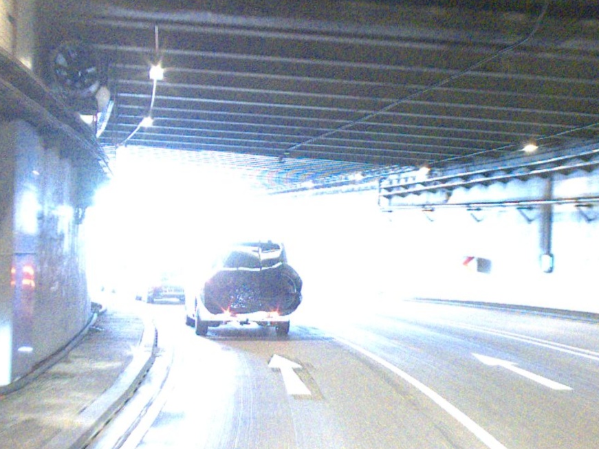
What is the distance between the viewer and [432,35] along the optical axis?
17.5 m

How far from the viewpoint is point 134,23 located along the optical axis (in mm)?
18047

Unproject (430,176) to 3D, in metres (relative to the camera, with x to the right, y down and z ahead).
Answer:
(5.07, -1.78, 42.65)

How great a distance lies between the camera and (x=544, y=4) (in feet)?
57.7

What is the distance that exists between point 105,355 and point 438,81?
9.69 metres

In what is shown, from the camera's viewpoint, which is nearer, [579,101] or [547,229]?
[579,101]

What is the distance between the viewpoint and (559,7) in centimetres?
1749

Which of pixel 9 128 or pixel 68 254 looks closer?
pixel 9 128

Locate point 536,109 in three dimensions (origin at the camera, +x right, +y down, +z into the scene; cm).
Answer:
(550, -255, 2551)

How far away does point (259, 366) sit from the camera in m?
15.9

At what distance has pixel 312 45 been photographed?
67.0 feet

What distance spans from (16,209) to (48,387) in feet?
6.33

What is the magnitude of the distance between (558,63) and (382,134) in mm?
11028

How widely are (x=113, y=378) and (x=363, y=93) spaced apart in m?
12.6

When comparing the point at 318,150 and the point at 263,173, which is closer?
the point at 318,150

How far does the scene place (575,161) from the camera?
3171cm

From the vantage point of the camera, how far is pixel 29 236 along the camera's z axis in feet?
41.7

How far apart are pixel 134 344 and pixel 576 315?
13.5 metres

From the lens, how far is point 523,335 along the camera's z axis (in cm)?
2165

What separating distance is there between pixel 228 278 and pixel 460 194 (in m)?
21.2

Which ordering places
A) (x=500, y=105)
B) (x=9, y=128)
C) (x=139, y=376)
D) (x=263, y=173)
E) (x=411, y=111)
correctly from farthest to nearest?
(x=263, y=173)
(x=411, y=111)
(x=500, y=105)
(x=139, y=376)
(x=9, y=128)

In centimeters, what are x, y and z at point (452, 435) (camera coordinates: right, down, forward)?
(134, 177, 964)

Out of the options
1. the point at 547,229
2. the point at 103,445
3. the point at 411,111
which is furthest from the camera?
the point at 547,229
